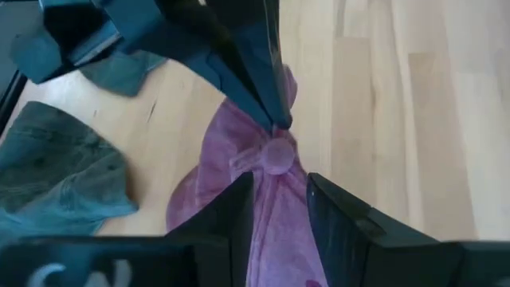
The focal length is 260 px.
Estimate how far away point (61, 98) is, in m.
0.39
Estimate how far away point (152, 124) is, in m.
0.35
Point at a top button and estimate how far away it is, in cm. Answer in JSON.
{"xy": [277, 155], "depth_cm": 12.8}
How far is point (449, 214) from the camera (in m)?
0.27
